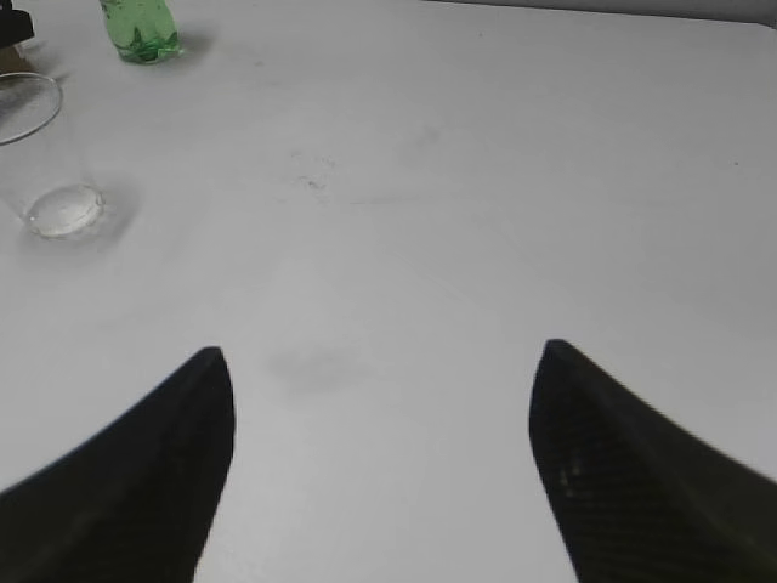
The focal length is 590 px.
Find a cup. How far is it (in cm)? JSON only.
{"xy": [46, 188], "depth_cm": 39.9}
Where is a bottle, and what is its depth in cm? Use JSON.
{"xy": [141, 27], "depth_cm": 54.7}
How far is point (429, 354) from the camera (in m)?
0.36
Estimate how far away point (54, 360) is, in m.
0.37
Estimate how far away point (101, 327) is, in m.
0.38
